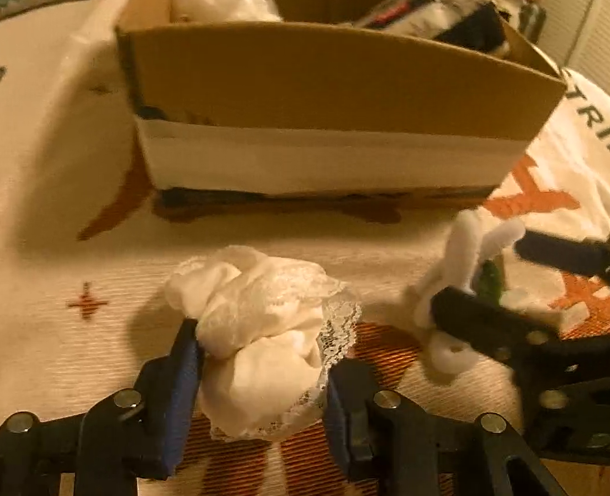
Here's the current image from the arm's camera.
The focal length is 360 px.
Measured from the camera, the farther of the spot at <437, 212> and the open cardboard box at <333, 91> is the spot at <437, 212>.
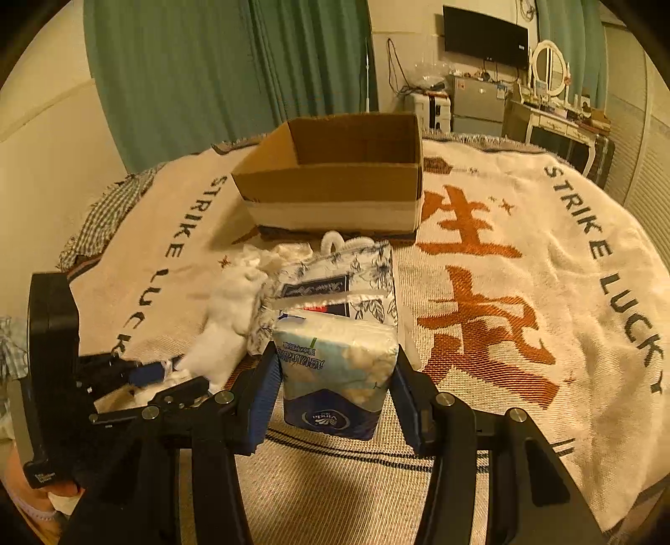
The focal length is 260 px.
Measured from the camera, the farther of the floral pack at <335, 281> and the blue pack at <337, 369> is the floral pack.
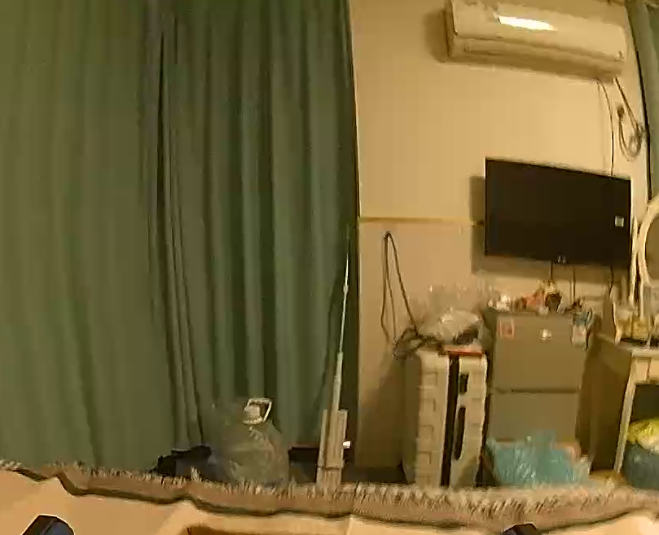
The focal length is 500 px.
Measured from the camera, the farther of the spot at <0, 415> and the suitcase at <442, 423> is the suitcase at <442, 423>.
